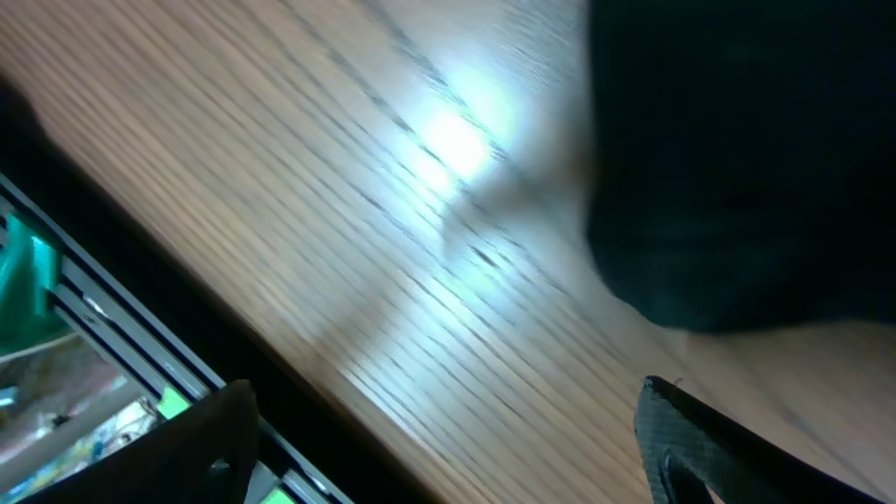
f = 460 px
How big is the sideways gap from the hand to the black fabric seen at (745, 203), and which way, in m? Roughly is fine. 0.06m right
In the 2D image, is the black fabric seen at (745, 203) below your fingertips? no
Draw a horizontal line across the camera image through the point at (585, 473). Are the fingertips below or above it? above
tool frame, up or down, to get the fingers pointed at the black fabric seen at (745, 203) up
